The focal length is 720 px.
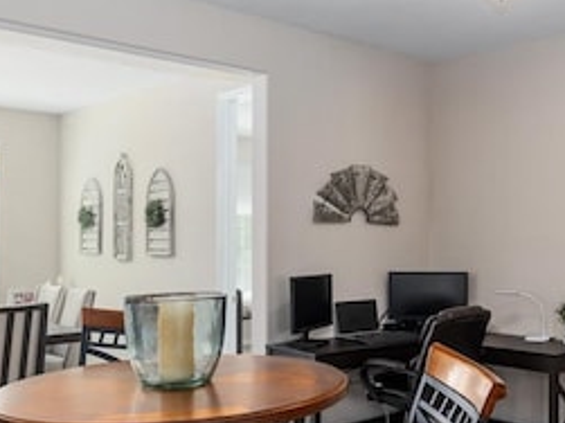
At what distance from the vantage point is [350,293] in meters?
4.74

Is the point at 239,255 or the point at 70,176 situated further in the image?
the point at 70,176

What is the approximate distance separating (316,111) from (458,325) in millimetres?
1779

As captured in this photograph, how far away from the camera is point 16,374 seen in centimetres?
452

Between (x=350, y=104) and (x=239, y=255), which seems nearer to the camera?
(x=350, y=104)

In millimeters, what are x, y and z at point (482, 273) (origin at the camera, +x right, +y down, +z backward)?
(1344, 415, -4685)

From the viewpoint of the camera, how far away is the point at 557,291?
4.20 meters

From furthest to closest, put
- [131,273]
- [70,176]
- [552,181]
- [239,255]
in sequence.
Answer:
[70,176], [131,273], [239,255], [552,181]

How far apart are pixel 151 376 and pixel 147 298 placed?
0.21 meters

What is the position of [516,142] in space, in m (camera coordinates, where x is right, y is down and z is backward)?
(1.51, -0.45, -4.49)

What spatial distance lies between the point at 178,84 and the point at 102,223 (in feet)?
5.86

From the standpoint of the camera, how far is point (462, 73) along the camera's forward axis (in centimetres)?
491

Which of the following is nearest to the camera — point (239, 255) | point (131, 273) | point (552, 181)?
point (552, 181)

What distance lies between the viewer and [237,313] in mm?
4750

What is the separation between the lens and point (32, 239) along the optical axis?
7989 mm

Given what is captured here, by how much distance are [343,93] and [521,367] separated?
6.84ft

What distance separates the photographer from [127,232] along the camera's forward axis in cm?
677

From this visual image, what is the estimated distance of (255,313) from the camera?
4.38 m

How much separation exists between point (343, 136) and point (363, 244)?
72cm

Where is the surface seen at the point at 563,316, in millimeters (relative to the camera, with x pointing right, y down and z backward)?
(1642, 613, -3984)

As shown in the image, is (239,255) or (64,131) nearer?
(239,255)

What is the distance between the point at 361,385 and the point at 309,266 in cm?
88

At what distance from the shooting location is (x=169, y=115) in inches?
246
